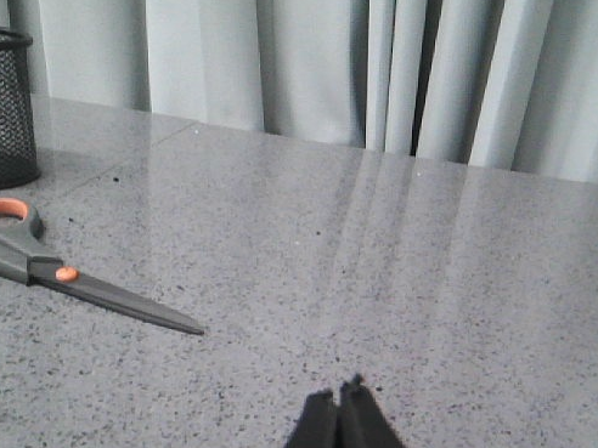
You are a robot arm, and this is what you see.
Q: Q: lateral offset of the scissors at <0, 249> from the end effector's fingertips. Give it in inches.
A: left by 6.9
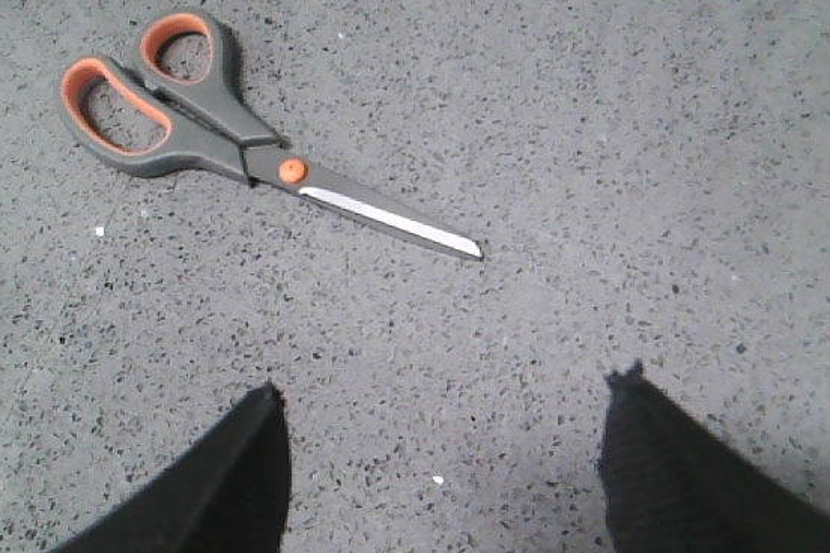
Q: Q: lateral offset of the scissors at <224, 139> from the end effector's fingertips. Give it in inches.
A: left by 3.4
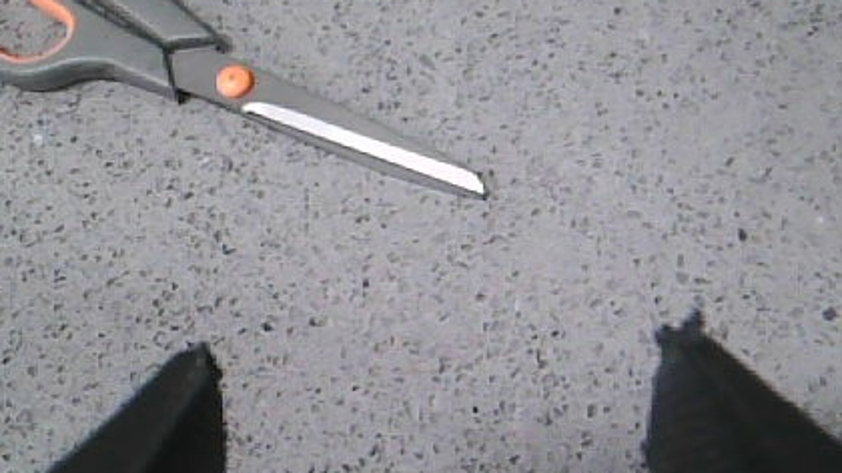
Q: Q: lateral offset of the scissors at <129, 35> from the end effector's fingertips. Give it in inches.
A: left by 3.6
